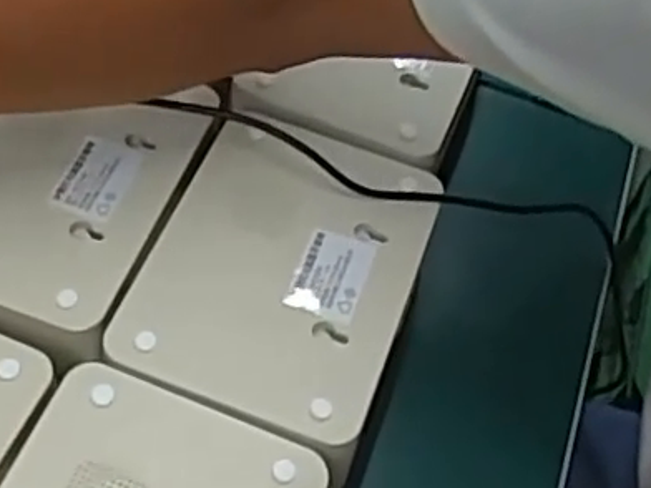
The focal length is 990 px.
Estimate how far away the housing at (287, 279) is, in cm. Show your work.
Edges: (320, 135), (222, 407)
True size ≈ 11.9 cm
Size in pixels = sqrt((320 - 222)^2 + (407 - 135)^2) = 289 px
Depth = focal length * true size / size in pixels = 990 * 11.9 / 289 = 40.8 cm
